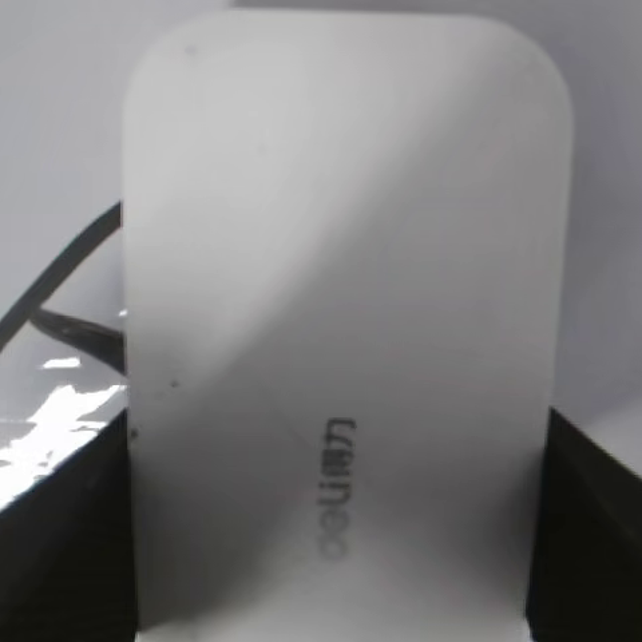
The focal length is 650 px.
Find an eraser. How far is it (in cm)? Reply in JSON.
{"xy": [341, 308], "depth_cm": 8.8}
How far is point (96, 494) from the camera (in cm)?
8.4
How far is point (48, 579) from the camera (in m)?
0.067
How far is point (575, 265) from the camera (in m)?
0.135
